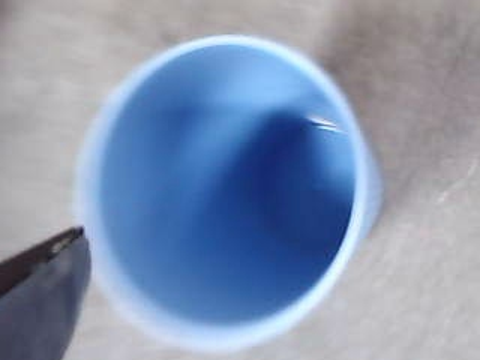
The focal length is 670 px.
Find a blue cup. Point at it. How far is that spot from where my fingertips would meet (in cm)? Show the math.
Where the fingertips would meet: pixel (341, 278), depth ~ 12.3 cm
Blue cup: pixel (228, 182), depth ~ 27.0 cm
Ahead = object depth - fingertip depth = 27.0 - 12.3 = 14.7 cm
Right of the fingertips ~ -4.4 cm
Down from the fingertips ~ -0.3 cm
Total distance = sqrt(ahead**2 + right**2 + down**2) = sqrt(14.7**2 + (-4.4)**2 + (-0.3)**2) = 15.3 cm
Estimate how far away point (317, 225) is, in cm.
28.9
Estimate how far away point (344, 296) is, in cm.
28.4
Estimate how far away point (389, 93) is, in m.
0.290
